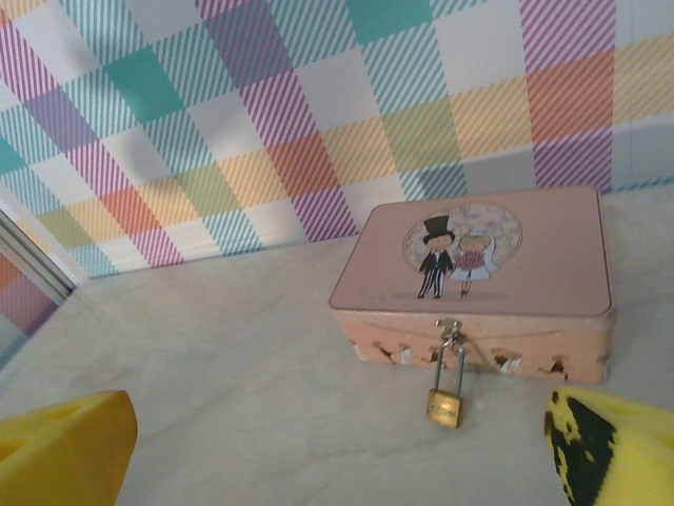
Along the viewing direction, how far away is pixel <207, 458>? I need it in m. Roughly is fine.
I'd estimate 0.43 m.
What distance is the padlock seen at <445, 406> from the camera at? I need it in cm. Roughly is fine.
That's 36 cm.
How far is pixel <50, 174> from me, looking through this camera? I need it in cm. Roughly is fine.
Roughly 72 cm.
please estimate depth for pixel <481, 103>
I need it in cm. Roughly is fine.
That's 51 cm.
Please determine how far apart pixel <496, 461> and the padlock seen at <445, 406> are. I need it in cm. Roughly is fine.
I get 6 cm.
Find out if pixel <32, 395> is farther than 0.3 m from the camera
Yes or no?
yes
